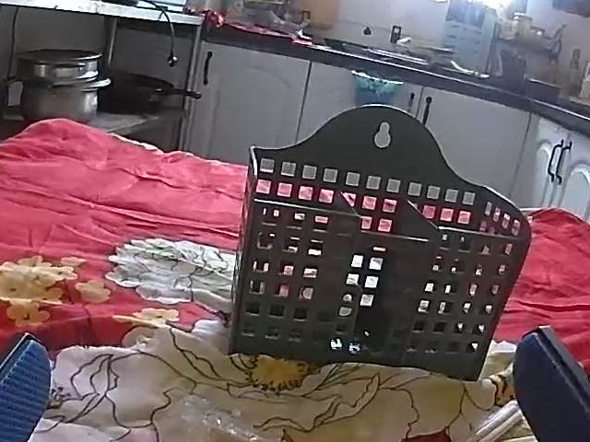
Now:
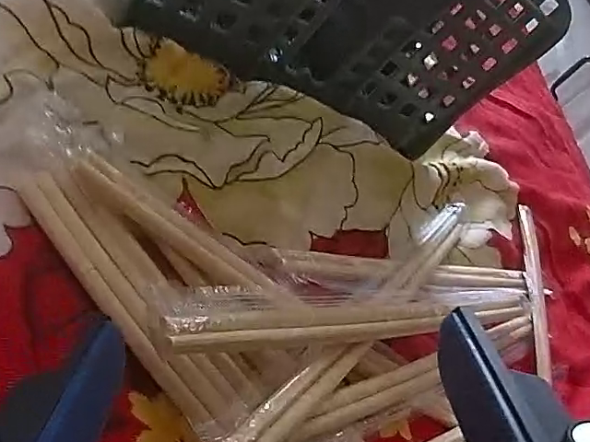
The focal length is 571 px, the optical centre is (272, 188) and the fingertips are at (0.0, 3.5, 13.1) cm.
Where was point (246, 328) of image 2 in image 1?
out of view
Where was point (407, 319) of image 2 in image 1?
out of view
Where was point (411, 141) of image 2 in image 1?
[471, 367]
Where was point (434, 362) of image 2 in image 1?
out of view
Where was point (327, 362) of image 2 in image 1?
out of view
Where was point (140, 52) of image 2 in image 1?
[245, 366]
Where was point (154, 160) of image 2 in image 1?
[264, 423]
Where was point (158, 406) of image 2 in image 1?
out of view
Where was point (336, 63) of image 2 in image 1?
[384, 335]
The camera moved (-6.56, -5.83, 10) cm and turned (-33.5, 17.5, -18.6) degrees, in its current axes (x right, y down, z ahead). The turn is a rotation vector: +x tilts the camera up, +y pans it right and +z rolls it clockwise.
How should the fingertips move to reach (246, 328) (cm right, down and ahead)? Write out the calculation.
In image 1: out of view, so can't triangulate
Depth by eye ≈ 14.4 cm
Right of the camera = (x - centre x) * depth / focal length = (246 - 272) * 14.4 / 571 = -0.7 cm
Down from the camera = (y - centre y) * depth / focal length = (328 - 188) * 14.4 / 571 = 3.5 cm
Offset = (right, down, depth) - fingertips = (-0.7, 3.5, 14.4) - (0.0, 3.5, 13.1) = (-0.7, 0.0, 1.3) cm
Between the fingers? maybe
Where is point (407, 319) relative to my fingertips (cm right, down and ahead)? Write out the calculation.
In image 1: out of view, so can't triangulate
Depth by eye ≈ 19.0 cm
Right of the camera ≈ 4.7 cm
Down from the camera ≈ 4.5 cm
Offset = (right, down, depth) - fingertips = (4.7, 4.5, 19.0) - (0.0, 3.5, 13.1) = (4.7, 1.0, 5.9) cm
Between the fingers? no
